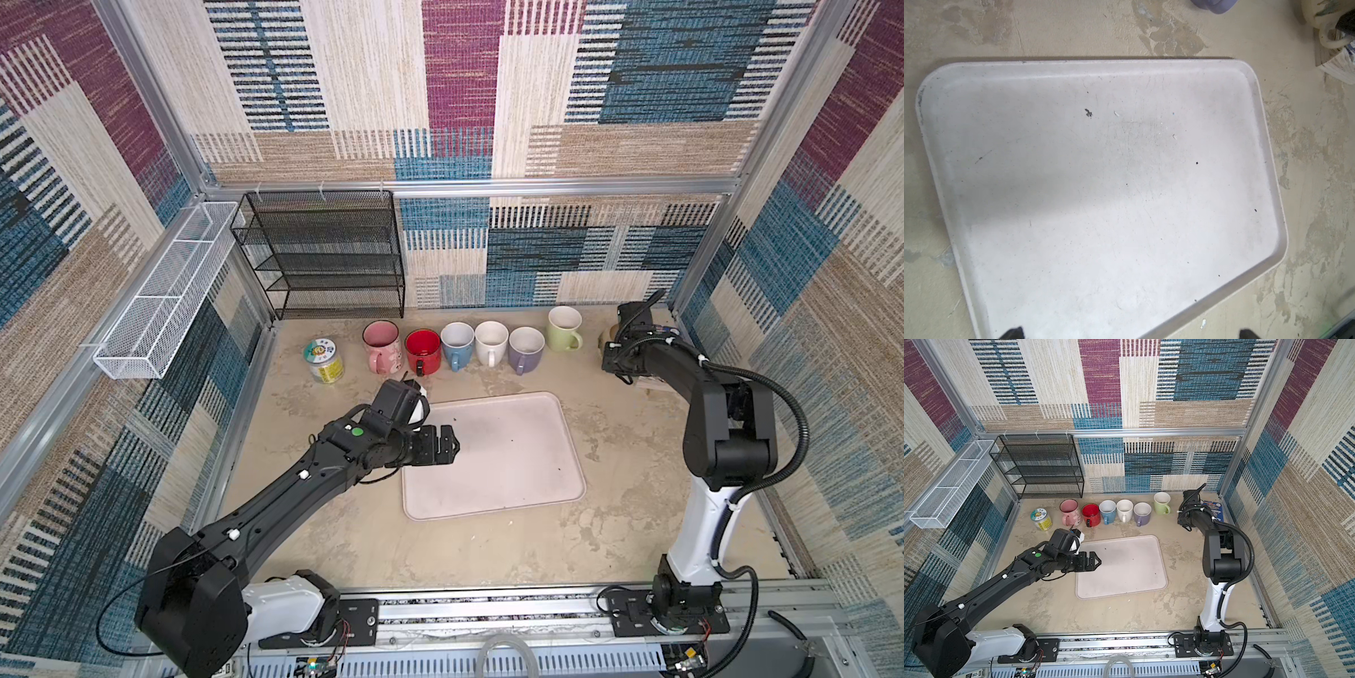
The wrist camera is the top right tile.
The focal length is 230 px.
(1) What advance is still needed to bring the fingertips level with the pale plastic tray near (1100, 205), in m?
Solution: 0.132 m
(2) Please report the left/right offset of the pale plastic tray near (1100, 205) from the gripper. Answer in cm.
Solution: Left: 2.7 cm
